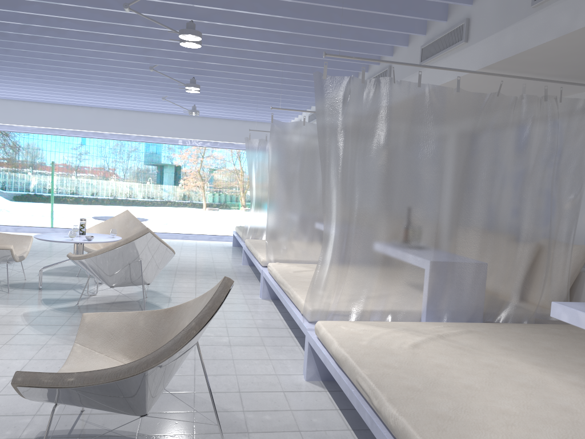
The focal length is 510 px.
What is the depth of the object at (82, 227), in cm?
515.7
